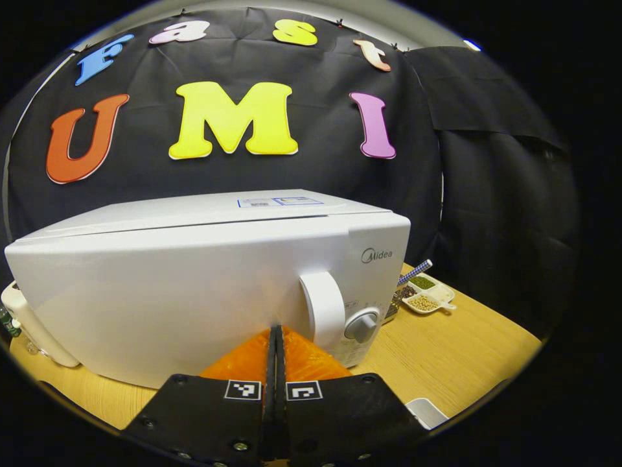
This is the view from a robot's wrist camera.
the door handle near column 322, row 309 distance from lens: 11.6 cm
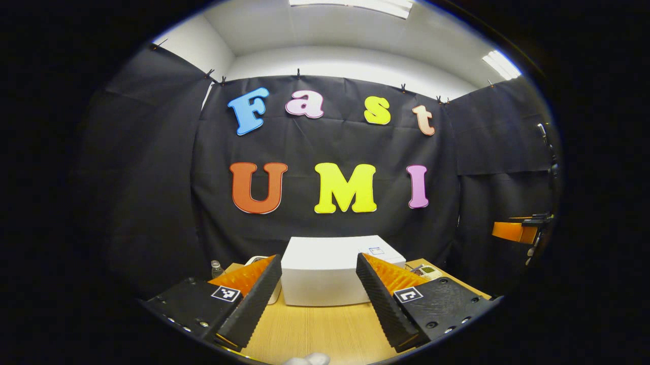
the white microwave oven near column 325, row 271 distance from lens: 38.1 cm
